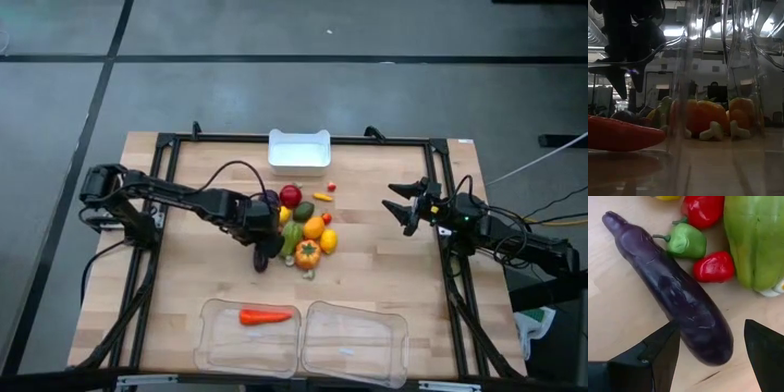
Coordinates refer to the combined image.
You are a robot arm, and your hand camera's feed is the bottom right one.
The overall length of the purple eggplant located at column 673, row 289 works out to 0.133 m.
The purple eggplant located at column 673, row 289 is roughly 0.030 m across.
